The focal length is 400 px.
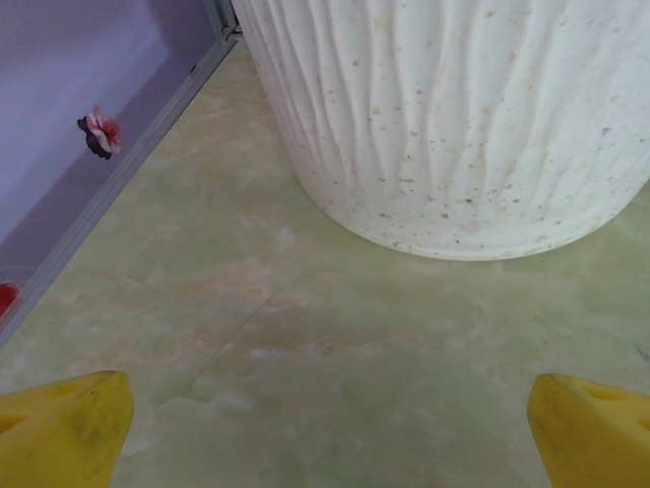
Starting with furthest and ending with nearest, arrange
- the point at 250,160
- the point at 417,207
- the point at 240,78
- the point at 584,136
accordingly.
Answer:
the point at 240,78 > the point at 250,160 > the point at 417,207 > the point at 584,136

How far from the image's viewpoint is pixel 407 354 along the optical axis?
0.18m

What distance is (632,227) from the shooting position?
20.2 cm

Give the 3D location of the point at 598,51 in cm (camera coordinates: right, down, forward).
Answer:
(8.1, -5.7, 11.7)

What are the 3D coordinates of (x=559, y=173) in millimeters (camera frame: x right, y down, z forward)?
(91, -27, 154)

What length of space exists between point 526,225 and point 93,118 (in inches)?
13.40

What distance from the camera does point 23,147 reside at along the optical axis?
0.29 m

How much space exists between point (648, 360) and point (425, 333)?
9.0 centimetres

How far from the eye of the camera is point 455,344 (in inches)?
7.08

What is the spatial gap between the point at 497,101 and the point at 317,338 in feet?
0.41

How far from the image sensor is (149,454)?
0.17m

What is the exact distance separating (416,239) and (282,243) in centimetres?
7.6

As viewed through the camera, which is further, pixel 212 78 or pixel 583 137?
pixel 212 78

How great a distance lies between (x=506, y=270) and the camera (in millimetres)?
198

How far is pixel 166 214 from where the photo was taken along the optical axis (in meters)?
0.26

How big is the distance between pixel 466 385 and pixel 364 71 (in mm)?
132

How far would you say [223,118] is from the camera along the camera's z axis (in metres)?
0.31

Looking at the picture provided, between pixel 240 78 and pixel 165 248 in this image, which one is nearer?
pixel 165 248

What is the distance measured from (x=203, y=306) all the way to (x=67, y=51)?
24.5 centimetres

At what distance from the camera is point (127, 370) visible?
7.73 inches

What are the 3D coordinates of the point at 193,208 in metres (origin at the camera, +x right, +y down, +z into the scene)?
(-0.085, -0.022, 0.257)

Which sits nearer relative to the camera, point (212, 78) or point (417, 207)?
point (417, 207)

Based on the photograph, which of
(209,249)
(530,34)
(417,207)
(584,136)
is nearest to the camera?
(530,34)
